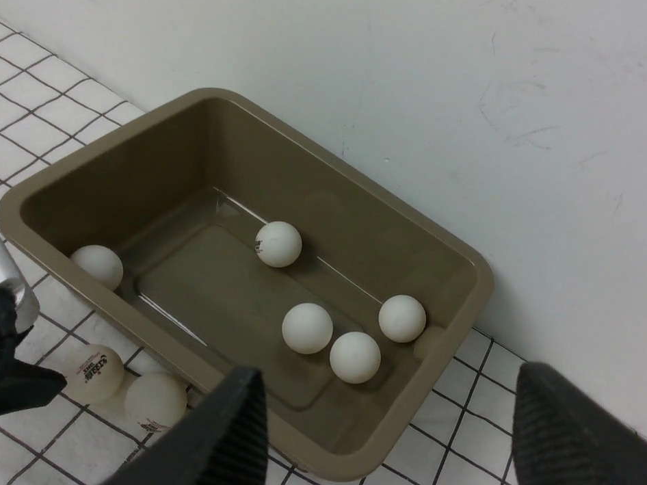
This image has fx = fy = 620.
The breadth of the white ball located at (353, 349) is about 39 millimetres.
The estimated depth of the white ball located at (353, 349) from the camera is 479 millimetres.
